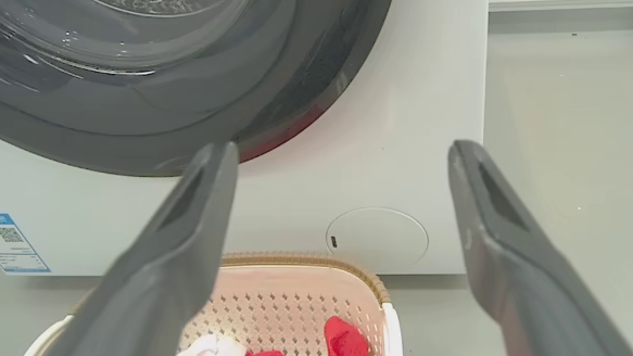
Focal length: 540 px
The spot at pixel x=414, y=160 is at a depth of 509 mm.
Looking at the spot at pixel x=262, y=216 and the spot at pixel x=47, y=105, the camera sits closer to the spot at pixel x=47, y=105.
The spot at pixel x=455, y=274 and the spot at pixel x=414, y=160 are 171 mm apart.
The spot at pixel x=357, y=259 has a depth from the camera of 609 mm.
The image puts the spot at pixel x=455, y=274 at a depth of 605 mm.
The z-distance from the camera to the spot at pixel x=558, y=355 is 65 mm.
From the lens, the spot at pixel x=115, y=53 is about 484 mm away.
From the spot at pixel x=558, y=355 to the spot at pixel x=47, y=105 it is 521 mm.
